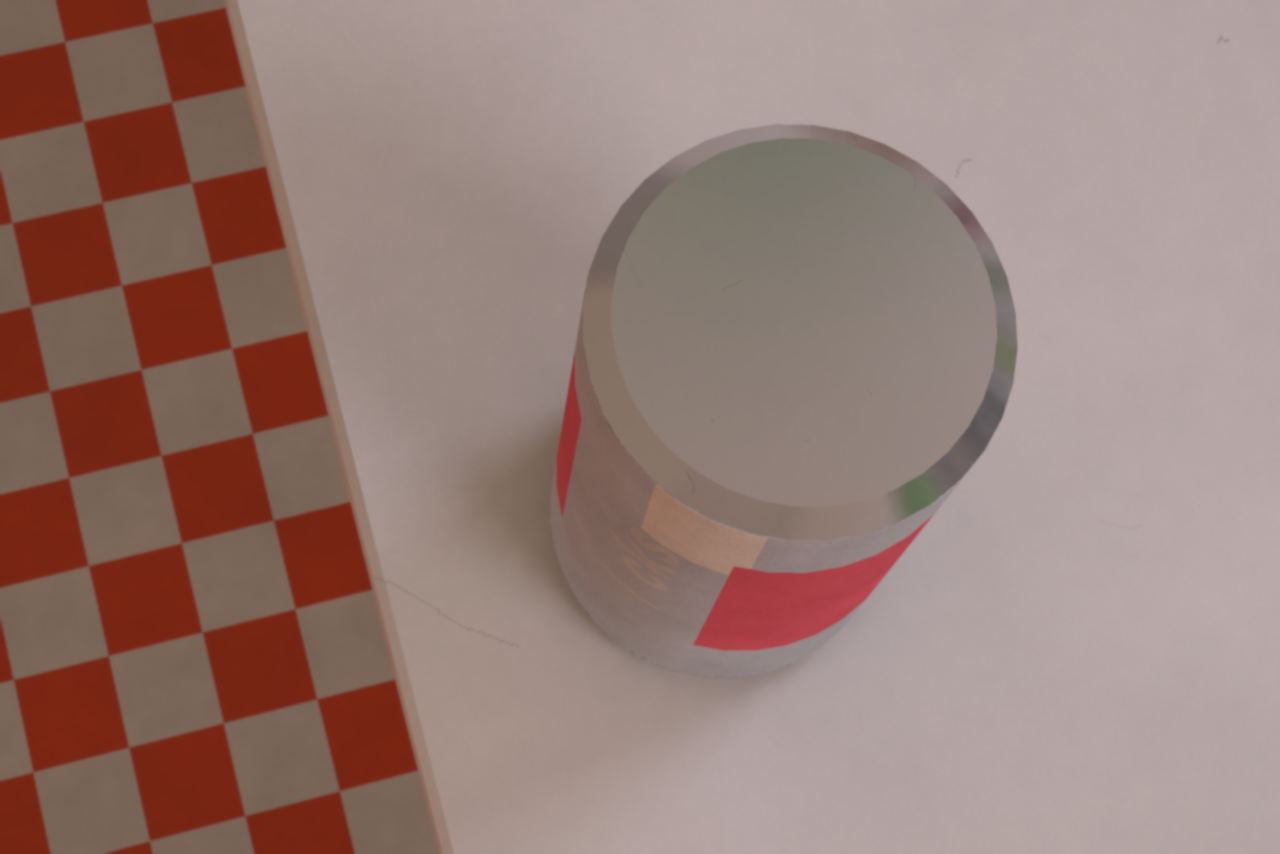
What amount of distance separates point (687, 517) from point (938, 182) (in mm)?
65

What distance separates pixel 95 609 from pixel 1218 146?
926mm

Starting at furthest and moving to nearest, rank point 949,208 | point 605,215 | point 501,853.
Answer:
point 605,215
point 501,853
point 949,208

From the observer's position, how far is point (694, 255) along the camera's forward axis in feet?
1.188

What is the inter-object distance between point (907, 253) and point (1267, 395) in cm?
15.7

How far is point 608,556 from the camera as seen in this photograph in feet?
1.365

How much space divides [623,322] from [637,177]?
0.142m

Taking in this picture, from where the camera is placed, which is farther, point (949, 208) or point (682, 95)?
point (682, 95)

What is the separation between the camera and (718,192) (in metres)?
0.365

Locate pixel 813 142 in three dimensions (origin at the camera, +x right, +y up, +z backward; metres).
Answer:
(0.026, 0.043, -0.369)

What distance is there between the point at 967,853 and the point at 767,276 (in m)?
0.151

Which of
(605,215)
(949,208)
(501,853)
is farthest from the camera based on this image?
(605,215)

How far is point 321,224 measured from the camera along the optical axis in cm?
48.8

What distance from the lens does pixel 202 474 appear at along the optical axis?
134.5 centimetres

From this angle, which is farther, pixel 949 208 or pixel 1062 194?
pixel 1062 194

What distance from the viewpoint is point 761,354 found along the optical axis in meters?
0.359

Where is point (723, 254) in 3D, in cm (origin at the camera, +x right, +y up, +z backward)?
(1.2, 2.6, -36.3)

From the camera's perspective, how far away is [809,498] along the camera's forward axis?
1.159 ft

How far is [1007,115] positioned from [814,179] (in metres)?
0.151

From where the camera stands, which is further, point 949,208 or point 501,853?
point 501,853

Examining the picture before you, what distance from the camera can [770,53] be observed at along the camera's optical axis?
0.506 meters

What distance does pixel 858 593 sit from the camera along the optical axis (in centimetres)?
41.6

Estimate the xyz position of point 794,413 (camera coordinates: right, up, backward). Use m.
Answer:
(0.023, 0.002, -0.357)
